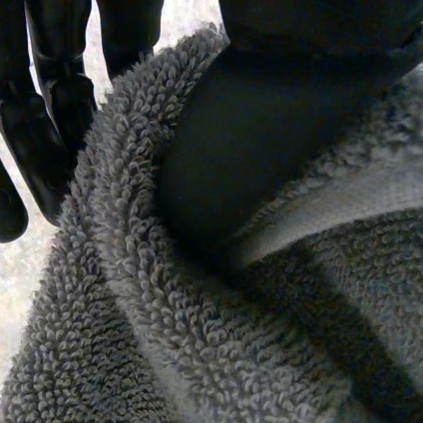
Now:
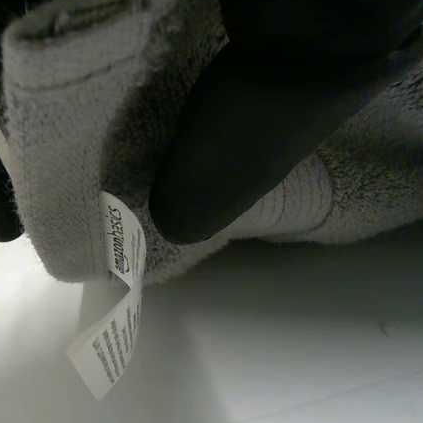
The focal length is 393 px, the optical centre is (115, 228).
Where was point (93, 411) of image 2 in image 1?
out of view
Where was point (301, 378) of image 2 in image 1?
out of view
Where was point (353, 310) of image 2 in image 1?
out of view
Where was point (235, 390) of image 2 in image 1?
out of view
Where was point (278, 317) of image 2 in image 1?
out of view
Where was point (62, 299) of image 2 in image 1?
out of view
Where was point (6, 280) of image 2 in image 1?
out of view
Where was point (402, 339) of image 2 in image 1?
out of view
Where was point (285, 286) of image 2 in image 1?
out of view
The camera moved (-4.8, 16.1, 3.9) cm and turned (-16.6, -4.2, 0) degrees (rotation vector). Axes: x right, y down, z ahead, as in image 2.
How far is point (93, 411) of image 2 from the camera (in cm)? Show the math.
Match in image 1: out of view, so can't triangulate
Depth ≈ 16.0 cm
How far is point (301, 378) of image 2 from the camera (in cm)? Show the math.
Match in image 1: out of view, so can't triangulate
Depth ≈ 15.0 cm
